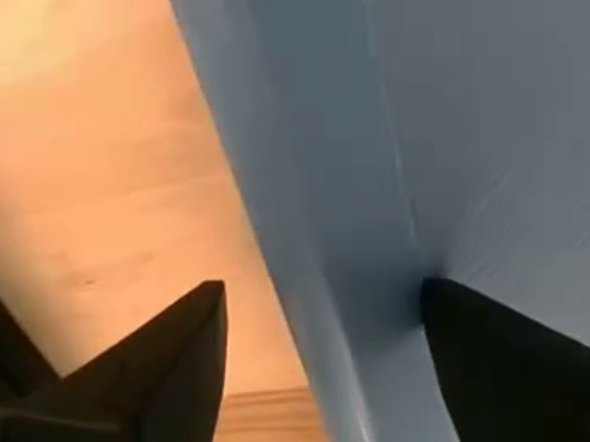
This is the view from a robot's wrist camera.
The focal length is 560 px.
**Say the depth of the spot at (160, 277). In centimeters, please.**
12.6 cm.

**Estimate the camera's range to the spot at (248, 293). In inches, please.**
4.9 in.

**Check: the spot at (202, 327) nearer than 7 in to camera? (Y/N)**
Y.

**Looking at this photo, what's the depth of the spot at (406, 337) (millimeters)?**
121 mm.

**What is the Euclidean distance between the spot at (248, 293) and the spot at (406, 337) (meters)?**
0.036 m.

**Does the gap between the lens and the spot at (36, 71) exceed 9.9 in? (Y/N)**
N.

